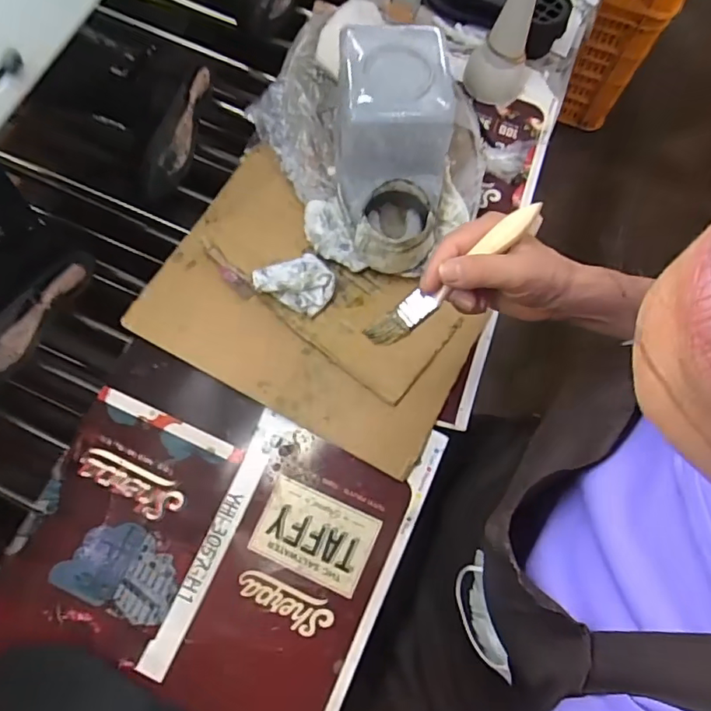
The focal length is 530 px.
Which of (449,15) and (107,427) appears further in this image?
(449,15)

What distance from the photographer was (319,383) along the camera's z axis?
520mm

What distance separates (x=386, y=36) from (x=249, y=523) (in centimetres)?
46.6

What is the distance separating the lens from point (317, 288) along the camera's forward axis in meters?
0.515

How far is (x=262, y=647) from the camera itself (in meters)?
0.471

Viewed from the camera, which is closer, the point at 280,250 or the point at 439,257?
the point at 439,257

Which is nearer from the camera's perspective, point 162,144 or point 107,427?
point 107,427

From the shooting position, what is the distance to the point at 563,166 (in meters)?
1.644

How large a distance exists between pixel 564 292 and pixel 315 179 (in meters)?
0.323

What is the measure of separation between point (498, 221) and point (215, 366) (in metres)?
0.298

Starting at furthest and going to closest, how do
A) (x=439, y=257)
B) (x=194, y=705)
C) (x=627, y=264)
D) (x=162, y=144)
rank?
(x=627, y=264) > (x=162, y=144) > (x=194, y=705) > (x=439, y=257)

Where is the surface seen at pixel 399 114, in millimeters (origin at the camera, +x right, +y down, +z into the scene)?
(38, -210, 463)

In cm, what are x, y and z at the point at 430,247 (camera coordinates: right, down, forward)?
(7.5, -10.8, 53.5)

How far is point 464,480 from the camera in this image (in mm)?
587

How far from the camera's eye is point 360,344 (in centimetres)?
52.2

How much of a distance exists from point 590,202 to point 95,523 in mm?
1714

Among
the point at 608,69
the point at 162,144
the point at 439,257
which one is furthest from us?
the point at 608,69

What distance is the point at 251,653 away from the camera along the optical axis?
0.470 metres

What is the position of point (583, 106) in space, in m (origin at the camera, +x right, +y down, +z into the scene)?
(0.633, -0.691, 1.474)

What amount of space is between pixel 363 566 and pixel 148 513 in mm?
207

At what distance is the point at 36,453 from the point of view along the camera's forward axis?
21.83 inches

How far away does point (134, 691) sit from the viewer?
0.461 metres

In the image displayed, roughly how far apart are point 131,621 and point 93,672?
4.9cm
